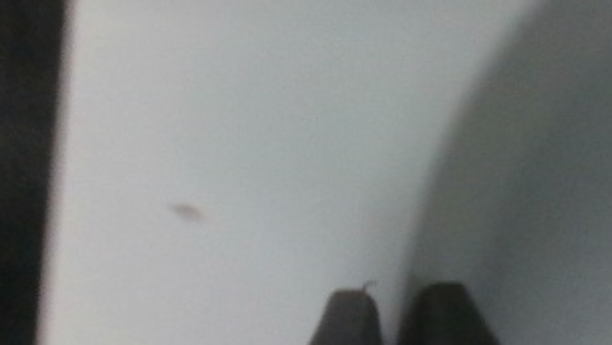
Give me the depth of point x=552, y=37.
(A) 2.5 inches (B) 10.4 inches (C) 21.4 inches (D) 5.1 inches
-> D
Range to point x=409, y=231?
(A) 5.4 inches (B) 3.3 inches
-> A
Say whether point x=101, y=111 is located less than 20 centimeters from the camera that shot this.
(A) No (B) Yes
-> B
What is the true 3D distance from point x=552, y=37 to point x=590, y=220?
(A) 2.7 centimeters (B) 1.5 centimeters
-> A
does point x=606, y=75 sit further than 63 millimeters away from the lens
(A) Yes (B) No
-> A
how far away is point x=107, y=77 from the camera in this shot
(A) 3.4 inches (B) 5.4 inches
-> B
